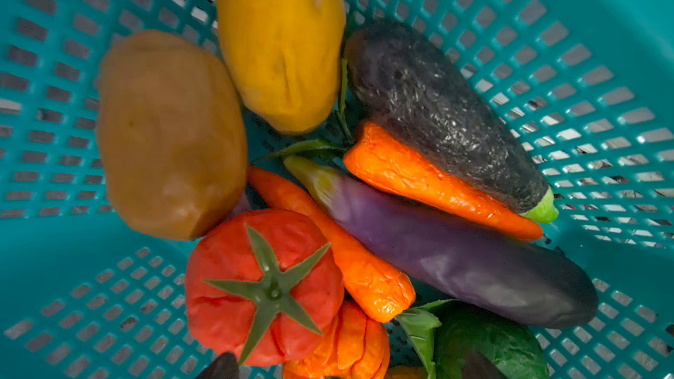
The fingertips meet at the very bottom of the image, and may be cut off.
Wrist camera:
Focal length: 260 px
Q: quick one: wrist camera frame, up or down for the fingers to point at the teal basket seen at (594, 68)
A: up
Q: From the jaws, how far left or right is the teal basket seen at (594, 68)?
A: 87 millimeters right
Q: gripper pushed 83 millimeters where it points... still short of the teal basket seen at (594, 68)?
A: nope
